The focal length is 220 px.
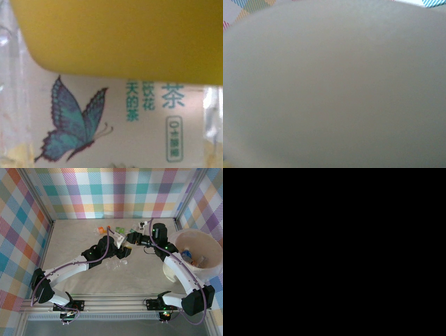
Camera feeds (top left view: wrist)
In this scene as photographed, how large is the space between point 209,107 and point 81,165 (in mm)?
35

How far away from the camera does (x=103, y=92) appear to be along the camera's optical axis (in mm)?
55

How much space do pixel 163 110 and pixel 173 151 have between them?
10mm

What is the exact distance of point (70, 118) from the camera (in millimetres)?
56

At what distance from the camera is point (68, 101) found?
0.06 m

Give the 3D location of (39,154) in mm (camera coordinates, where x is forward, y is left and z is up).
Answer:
(55, 17, -17)

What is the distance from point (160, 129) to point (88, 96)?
0.02 m

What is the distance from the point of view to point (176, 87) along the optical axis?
2.20 inches

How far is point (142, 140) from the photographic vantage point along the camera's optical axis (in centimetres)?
5.6

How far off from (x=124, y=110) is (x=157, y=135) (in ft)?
0.03

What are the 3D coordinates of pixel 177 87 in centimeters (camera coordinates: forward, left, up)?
(5.6, -1.7, -0.1)

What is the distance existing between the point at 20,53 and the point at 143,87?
0.106ft

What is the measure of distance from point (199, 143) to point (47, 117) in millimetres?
39

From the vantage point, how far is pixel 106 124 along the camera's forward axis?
2.18 inches

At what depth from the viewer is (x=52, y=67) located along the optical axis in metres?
0.05

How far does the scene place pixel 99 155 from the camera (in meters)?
0.06

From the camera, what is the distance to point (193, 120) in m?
0.06

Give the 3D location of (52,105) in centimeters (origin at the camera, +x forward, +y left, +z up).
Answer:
(5.6, 1.5, -0.5)
